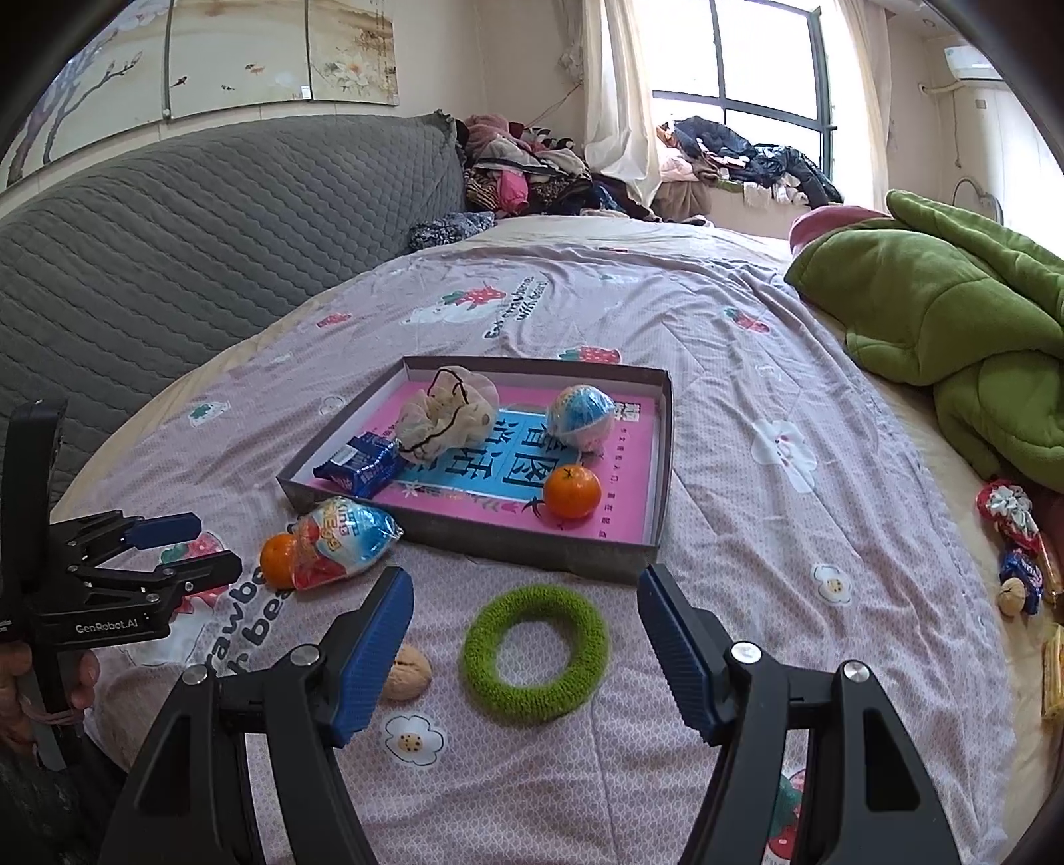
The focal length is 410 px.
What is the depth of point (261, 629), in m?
0.218
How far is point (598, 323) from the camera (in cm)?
54.5
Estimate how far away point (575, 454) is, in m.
0.335
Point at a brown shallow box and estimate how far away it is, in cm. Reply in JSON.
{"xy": [589, 557], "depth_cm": 23.6}
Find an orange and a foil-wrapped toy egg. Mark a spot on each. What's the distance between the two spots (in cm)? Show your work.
Orange: pixel (570, 491), depth ≈ 26.3 cm
Foil-wrapped toy egg: pixel (582, 412), depth ≈ 29.4 cm
Gap in the image plane ≈ 5.6 cm
Depth gap = 29.4 - 26.3 = 3.1 cm
Total distance = √(gap in the image plane² + depth gap²) = √(5.6² + 3.1²) = 6.4 cm
